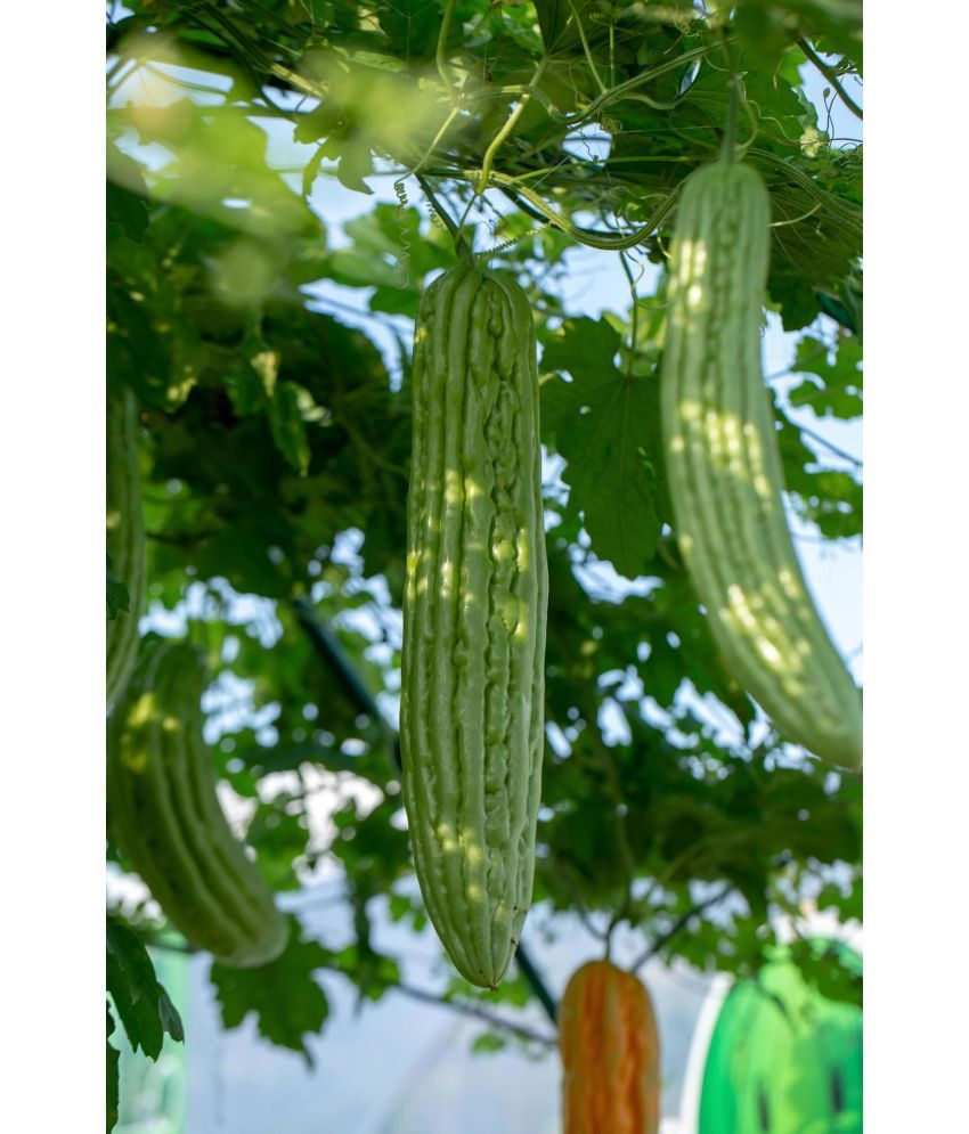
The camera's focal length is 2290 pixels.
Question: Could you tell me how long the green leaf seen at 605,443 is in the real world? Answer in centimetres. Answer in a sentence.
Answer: That's around 13.2 cm.

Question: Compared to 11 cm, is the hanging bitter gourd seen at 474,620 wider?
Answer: no

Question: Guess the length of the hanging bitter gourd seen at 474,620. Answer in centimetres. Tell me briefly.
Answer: 29.2 cm end to end.

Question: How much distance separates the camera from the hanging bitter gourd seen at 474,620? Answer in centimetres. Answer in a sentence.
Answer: I'd say 94.2 cm.

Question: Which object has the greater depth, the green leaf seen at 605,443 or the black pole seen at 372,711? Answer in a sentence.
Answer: My answer is the black pole.

